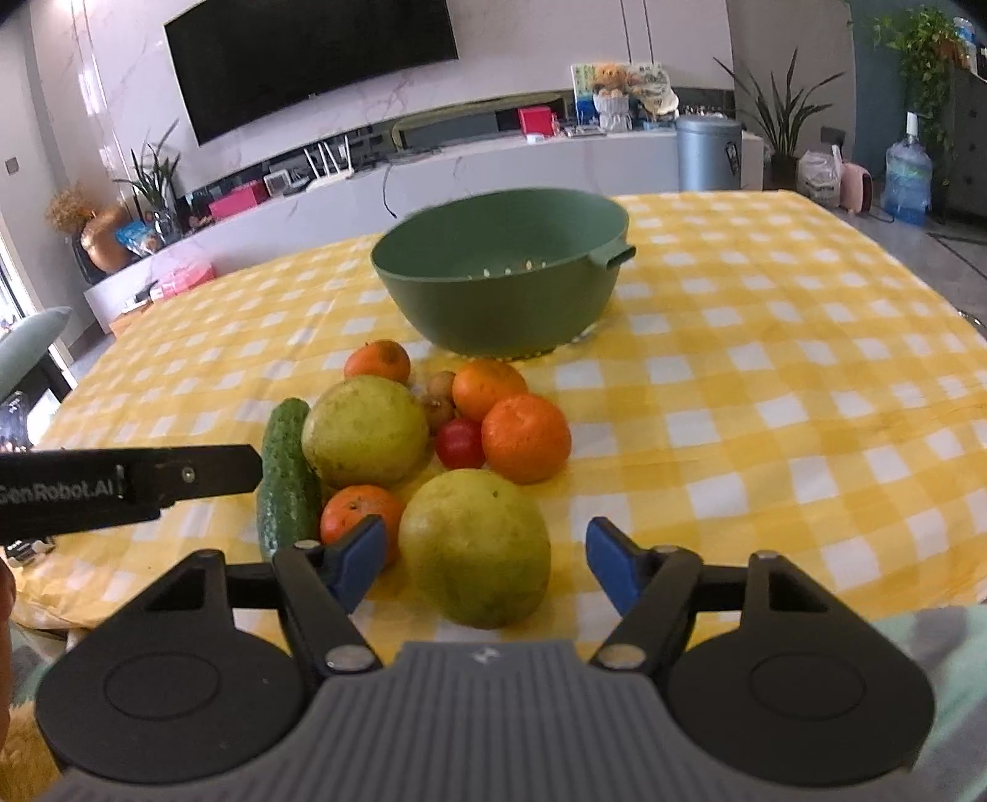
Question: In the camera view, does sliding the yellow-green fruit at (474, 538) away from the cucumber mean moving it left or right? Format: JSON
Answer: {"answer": "right"}

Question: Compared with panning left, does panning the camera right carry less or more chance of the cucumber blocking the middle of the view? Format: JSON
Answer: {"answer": "less"}

